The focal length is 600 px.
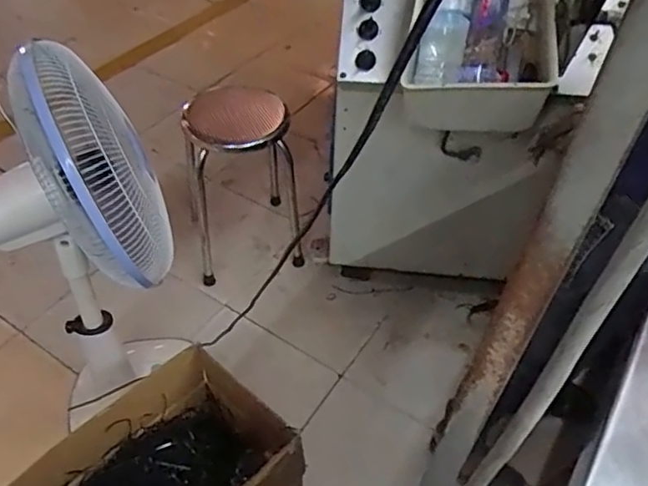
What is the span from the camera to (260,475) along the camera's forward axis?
3.349 ft

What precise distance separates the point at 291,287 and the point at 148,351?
0.455m

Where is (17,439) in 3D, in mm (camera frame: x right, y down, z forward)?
(-722, 464, 1377)

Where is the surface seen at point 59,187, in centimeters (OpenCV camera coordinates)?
(-44.0, -9.2, 97.5)

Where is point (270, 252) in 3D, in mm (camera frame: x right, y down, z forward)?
(-168, 31, 1886)

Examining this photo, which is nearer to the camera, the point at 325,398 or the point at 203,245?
the point at 325,398

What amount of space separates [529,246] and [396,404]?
133.6 cm

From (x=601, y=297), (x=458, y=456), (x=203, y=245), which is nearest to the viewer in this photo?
(x=601, y=297)

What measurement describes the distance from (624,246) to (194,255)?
64.16 inches

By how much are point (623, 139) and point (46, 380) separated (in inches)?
60.64

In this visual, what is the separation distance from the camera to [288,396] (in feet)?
5.135

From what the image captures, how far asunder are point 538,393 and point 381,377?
47.48 inches

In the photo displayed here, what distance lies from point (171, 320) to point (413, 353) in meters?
0.692

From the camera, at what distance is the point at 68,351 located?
1584 millimetres

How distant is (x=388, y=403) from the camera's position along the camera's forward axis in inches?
64.52

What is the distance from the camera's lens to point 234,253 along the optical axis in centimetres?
190.7

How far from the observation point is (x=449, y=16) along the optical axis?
3.630ft

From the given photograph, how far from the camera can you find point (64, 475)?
1.089 meters

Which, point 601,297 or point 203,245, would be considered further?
point 203,245

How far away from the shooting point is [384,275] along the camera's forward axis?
178.7 cm

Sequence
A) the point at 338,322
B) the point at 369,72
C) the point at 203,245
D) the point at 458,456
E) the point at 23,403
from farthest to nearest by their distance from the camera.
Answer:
1. the point at 203,245
2. the point at 338,322
3. the point at 23,403
4. the point at 369,72
5. the point at 458,456

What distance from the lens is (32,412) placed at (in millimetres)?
1438
